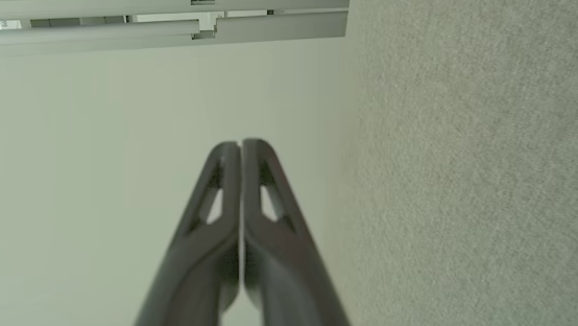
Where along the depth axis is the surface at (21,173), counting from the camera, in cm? 85.0
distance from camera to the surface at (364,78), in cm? 39.5
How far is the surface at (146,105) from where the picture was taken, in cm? 81.0
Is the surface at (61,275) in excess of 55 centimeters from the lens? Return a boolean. True
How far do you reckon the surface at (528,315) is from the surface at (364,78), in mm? 214
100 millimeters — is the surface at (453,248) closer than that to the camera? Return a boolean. False
